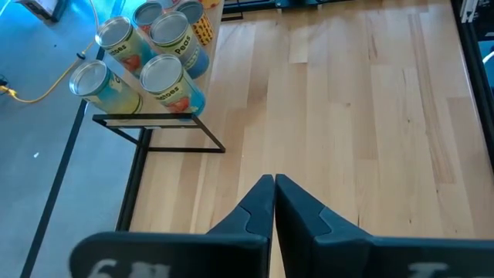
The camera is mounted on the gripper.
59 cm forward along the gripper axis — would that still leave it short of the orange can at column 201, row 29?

no

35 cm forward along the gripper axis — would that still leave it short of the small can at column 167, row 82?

no

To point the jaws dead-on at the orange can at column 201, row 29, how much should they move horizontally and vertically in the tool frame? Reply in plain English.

The alignment correction needed for the orange can at column 201, row 29 in the gripper's frame is 10.1 cm to the left and 9.4 cm up.

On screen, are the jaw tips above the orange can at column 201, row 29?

No.

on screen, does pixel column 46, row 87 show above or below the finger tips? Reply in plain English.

In the image, pixel column 46, row 87 is above the finger tips.

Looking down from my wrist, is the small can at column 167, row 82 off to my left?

yes

